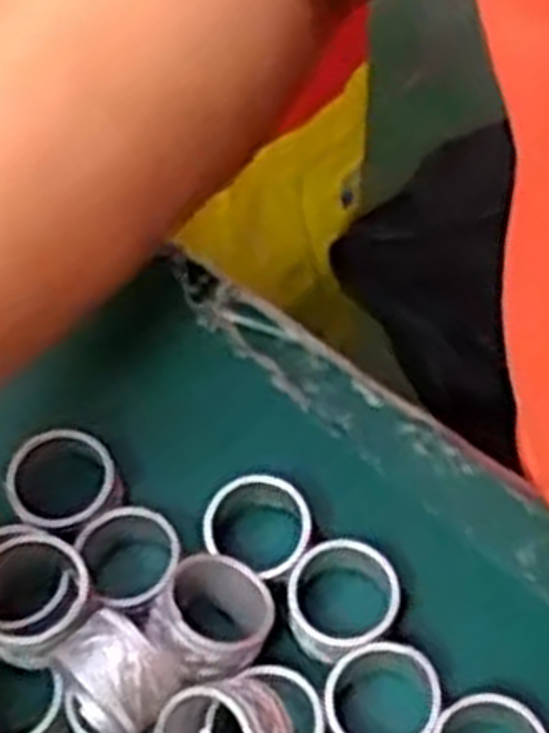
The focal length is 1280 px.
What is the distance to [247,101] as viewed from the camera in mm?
331

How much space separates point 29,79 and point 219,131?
0.177 feet

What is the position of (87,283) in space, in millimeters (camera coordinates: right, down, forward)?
(-45, -20, 311)

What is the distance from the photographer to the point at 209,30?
0.315 m

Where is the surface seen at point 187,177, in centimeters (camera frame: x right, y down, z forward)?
(-2.2, -4.8, 32.6)

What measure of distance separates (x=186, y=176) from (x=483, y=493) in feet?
0.381

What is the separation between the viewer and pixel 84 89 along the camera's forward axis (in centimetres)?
29.5

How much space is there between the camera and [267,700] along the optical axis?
28.8cm

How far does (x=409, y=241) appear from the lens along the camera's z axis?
43.8 cm

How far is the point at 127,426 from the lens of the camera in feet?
1.184

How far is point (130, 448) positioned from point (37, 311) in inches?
2.67

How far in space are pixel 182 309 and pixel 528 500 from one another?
118mm

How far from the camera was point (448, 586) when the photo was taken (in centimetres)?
33.1

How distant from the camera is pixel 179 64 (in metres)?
0.310

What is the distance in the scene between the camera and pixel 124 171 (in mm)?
307

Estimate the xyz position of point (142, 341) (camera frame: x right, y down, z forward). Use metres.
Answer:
(-0.039, -0.008, 0.385)
